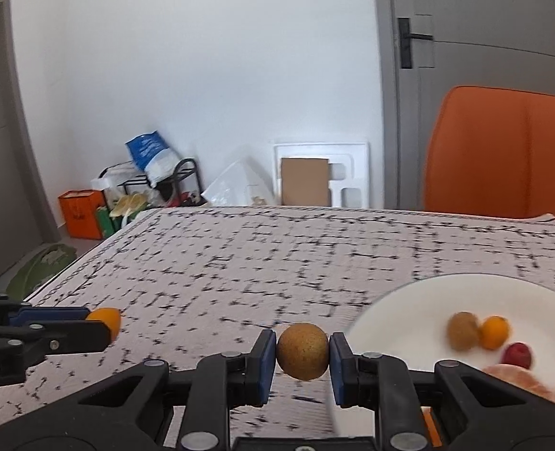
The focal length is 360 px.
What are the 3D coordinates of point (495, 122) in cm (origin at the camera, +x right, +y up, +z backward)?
(41.5, 20.8, -57.7)

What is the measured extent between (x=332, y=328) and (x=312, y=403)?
0.223 feet

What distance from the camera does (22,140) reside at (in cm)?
207.7

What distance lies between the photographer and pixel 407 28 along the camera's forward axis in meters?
1.300

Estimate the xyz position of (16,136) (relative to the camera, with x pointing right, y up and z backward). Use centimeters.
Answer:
(-193.7, 69.5, -205.5)

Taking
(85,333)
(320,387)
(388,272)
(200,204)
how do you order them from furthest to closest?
1. (200,204)
2. (388,272)
3. (320,387)
4. (85,333)

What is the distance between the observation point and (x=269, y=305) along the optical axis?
30.5cm

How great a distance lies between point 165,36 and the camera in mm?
1689

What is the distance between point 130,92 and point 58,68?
75.6cm

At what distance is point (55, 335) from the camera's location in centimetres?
15.7

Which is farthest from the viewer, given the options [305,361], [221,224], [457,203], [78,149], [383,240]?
[78,149]

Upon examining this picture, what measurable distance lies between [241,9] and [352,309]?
5.534ft

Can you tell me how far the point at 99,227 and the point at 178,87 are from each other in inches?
43.71

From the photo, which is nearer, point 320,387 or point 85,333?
point 85,333

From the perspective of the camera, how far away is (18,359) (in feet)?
0.396

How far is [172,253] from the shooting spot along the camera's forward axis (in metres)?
0.428

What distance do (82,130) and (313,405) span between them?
250.4 cm

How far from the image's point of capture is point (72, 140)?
7.274ft

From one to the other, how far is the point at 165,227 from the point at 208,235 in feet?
0.280

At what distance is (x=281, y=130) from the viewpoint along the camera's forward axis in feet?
5.664

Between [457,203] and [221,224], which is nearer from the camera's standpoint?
[221,224]

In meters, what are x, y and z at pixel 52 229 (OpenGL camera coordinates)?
(-1.772, 0.005, -2.397)

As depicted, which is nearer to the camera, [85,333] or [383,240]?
[85,333]
